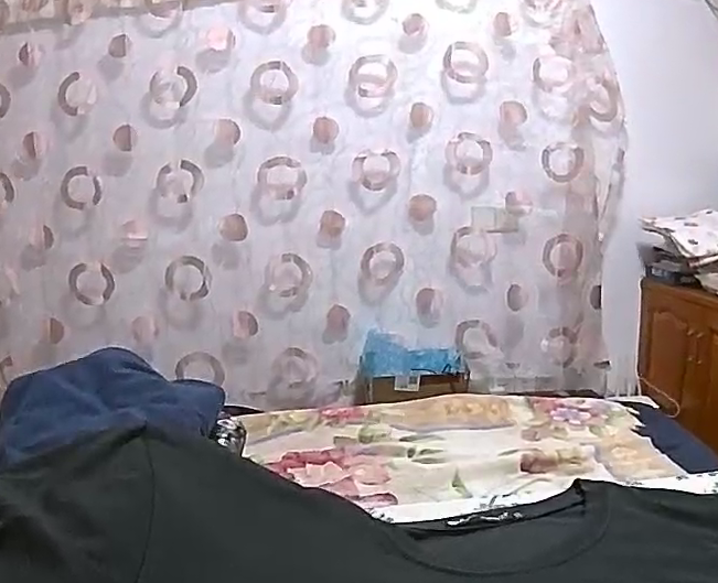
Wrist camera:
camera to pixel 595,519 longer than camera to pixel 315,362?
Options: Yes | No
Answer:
No
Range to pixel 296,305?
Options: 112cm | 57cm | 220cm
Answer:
220cm
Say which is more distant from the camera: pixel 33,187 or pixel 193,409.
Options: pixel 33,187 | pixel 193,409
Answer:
pixel 33,187
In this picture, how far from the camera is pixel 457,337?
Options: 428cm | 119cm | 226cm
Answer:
226cm
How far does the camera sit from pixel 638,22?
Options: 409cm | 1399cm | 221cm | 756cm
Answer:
221cm
